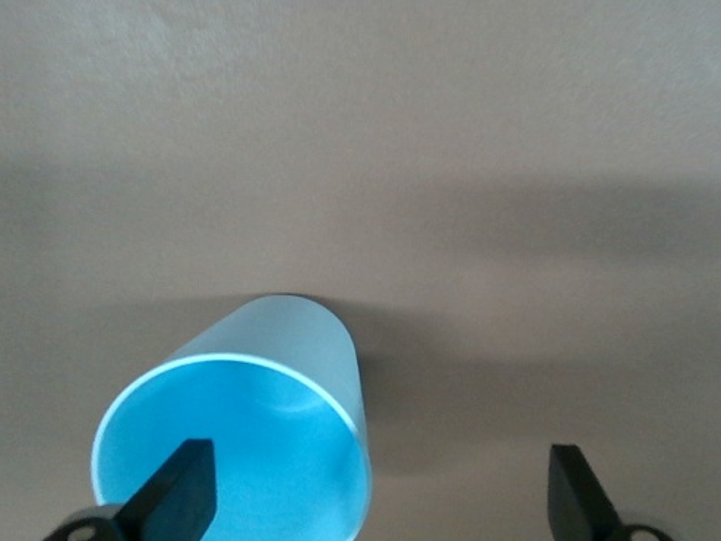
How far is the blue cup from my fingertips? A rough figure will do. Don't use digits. nine centimetres
